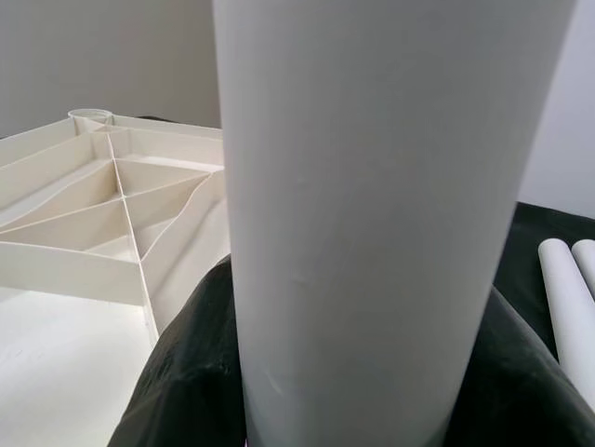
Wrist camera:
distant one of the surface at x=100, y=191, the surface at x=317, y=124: the surface at x=100, y=191
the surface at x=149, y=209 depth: 31 cm
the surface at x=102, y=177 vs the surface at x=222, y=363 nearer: the surface at x=222, y=363
